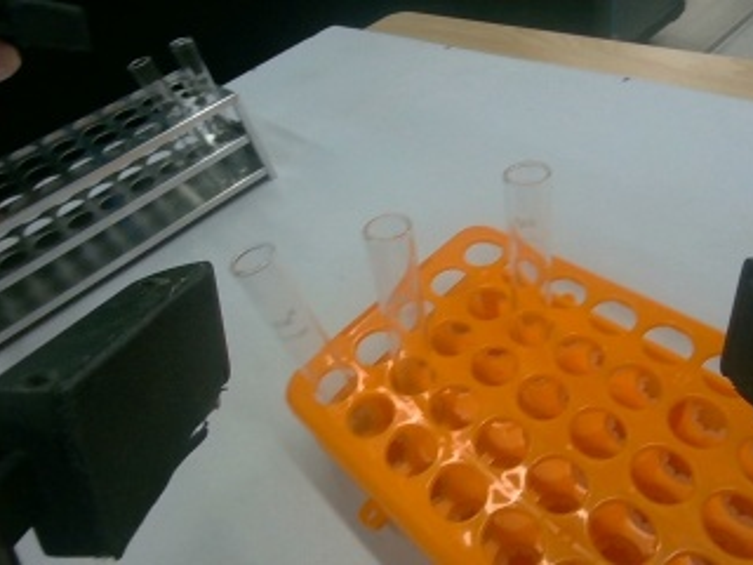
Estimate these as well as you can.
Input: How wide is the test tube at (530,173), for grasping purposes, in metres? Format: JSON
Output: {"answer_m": 0.014}
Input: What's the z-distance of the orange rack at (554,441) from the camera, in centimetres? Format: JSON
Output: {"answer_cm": 16.9}
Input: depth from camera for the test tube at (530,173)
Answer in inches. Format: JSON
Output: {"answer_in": 6.4}
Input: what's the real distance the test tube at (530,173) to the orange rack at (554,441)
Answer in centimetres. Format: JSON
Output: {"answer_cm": 8.8}
